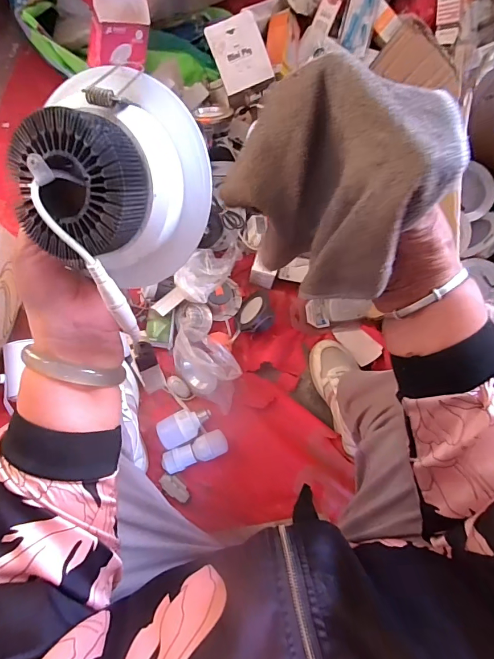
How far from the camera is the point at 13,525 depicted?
0.25m

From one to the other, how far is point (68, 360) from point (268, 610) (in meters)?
0.20

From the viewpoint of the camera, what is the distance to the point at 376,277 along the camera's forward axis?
0.889 feet

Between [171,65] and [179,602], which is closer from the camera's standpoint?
[179,602]

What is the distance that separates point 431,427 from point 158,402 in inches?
23.51

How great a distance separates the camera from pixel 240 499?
79.0cm

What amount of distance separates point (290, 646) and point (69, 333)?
0.752 ft

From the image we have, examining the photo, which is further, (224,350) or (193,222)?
(224,350)

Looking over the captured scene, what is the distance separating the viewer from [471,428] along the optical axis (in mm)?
290

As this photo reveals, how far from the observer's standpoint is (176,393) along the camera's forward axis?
79.0 cm

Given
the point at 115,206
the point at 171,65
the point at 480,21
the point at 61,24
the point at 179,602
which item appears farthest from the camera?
the point at 480,21

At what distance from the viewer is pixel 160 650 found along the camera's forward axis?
230 mm

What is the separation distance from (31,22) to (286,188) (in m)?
0.83

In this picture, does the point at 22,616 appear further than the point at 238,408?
No

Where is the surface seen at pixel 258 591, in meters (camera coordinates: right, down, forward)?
(0.007, 0.164, 0.247)

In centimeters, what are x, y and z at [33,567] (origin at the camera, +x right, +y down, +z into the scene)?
(-14.0, 15.6, 24.7)

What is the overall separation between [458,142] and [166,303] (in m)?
0.62

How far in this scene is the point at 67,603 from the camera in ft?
0.82

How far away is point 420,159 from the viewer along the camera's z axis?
0.684 feet

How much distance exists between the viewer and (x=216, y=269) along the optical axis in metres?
0.78

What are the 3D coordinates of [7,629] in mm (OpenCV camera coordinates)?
(-146, 182, 227)

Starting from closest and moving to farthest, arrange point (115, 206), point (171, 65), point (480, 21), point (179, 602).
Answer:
point (115, 206)
point (179, 602)
point (171, 65)
point (480, 21)

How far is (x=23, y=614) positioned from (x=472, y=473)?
315 millimetres
